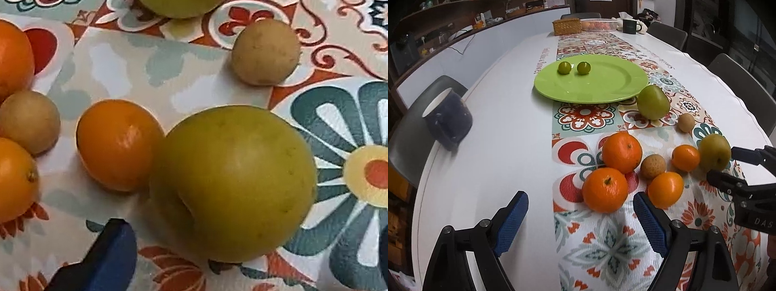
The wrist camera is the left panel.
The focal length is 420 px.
width (the yellow-green apple at <235, 183>):
4.7 cm
